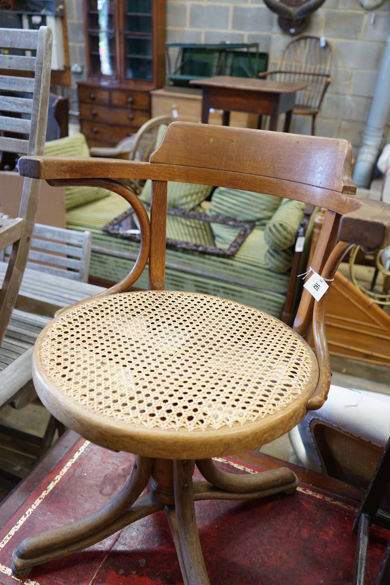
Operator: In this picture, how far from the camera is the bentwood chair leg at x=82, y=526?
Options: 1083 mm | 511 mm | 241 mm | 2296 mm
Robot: 1083 mm
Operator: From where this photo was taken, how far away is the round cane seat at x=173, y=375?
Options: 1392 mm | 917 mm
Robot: 917 mm
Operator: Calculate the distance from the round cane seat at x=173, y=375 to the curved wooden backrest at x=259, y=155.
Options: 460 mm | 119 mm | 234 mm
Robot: 460 mm
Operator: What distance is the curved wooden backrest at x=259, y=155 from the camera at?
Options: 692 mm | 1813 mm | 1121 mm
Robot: 1121 mm
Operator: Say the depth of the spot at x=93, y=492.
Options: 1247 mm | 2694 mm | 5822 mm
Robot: 1247 mm
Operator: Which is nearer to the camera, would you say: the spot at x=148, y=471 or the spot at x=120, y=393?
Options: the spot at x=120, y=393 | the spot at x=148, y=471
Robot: the spot at x=120, y=393
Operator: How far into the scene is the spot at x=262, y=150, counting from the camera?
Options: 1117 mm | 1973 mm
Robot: 1117 mm
